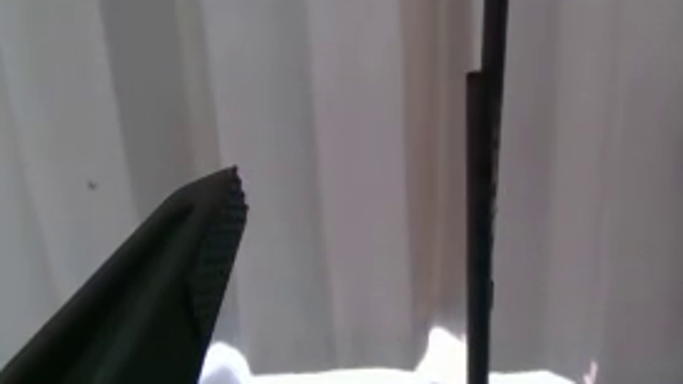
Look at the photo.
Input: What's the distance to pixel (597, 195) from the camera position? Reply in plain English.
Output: Close to 3.9 feet.
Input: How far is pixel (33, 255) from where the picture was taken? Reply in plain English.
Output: It's roughly 4.8 feet from the lens.
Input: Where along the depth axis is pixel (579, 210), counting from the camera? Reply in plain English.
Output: 4.0 feet, roughly.
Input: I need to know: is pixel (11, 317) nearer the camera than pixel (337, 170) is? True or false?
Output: False.
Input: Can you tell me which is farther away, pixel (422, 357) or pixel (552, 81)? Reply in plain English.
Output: My answer is pixel (422, 357).
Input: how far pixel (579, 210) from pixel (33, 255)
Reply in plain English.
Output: Close to 3.0 feet.
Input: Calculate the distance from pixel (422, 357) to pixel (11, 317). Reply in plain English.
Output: Around 2.4 feet, point to point.
